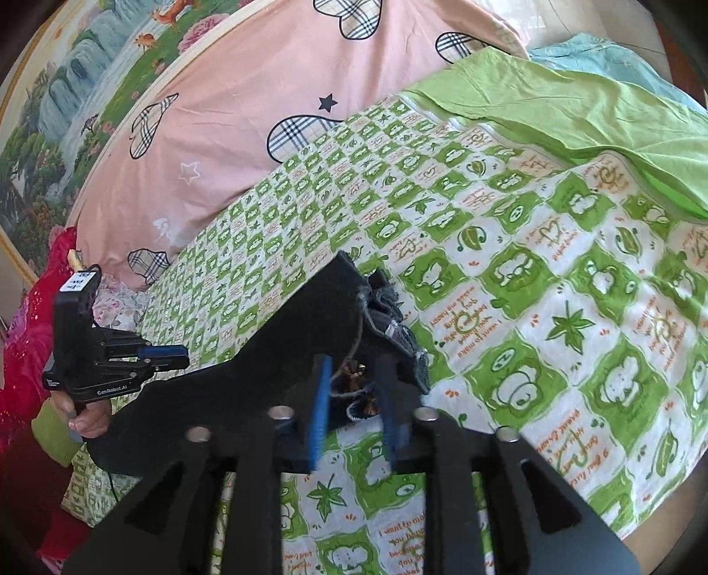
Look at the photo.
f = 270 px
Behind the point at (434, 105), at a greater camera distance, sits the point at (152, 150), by 0.073 meters.
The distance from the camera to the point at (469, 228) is 0.179 meters.
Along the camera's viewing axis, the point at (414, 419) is 0.075 meters out.
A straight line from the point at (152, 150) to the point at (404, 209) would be 0.624 meters long.
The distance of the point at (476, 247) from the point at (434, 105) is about 0.378 meters.
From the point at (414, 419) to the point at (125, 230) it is 0.826 meters.
